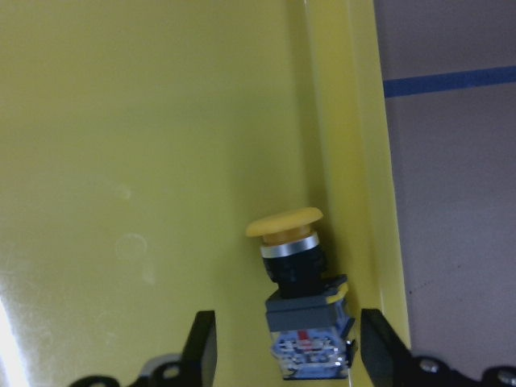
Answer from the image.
* **the smooth yellow-capped button at pixel (289, 226) distance to camera:** 18 centimeters
